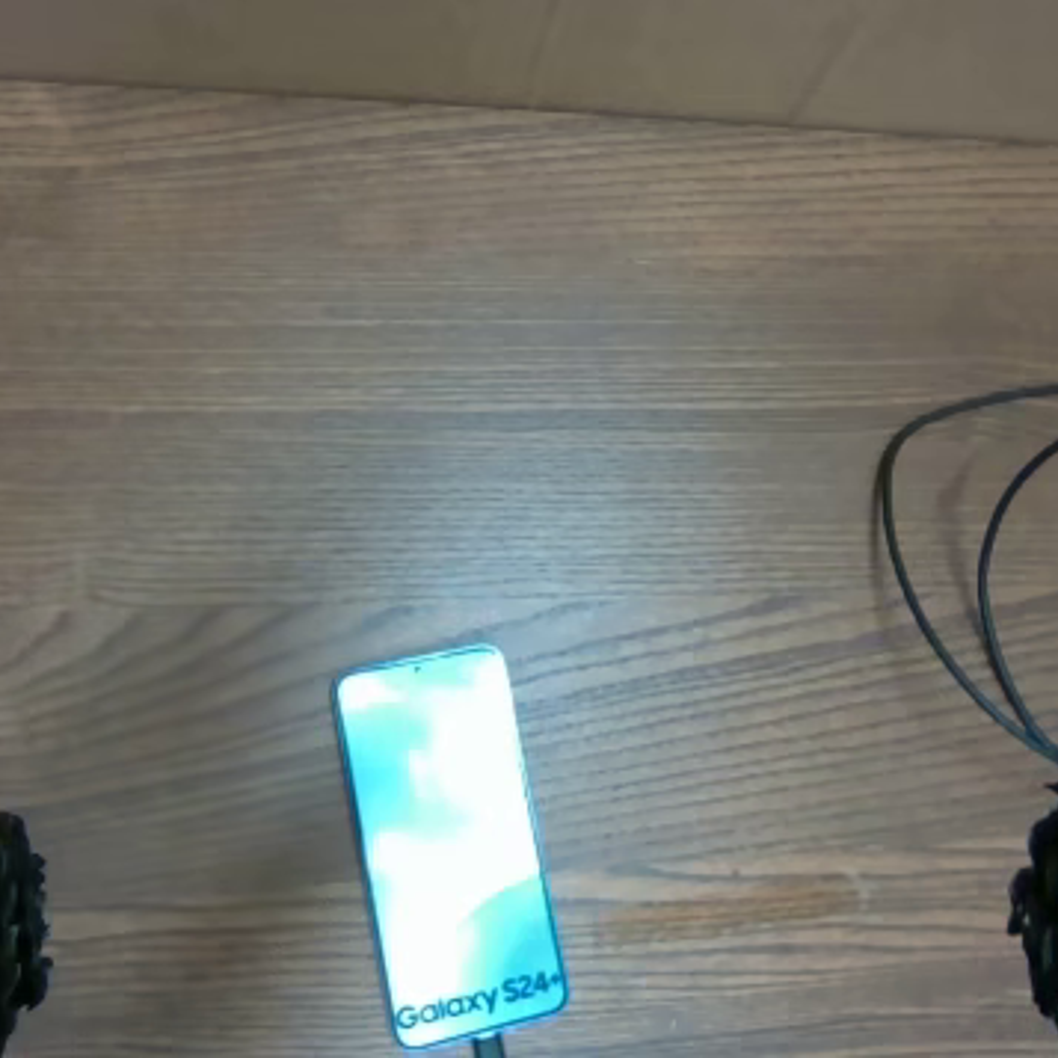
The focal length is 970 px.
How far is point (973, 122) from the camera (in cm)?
53.1
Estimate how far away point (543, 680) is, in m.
0.44
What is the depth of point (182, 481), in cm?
43.3
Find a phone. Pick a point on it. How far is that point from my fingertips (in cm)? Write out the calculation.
Where the fingertips would meet: at (496, 867), depth ≈ 9.5 cm
Phone: at (428, 712), depth ≈ 42.2 cm
Ahead = object depth − fingertip depth = 42.2 − 9.5 = 32.7 cm
Right of the fingertips ≈ -3.3 cm
Down from the fingertips ≈ 4.8 cm
Straight-line distance = √(ahead² + right² + down²) = √(32.7² + (-3.3)² + 4.8²) = 33.2 cm
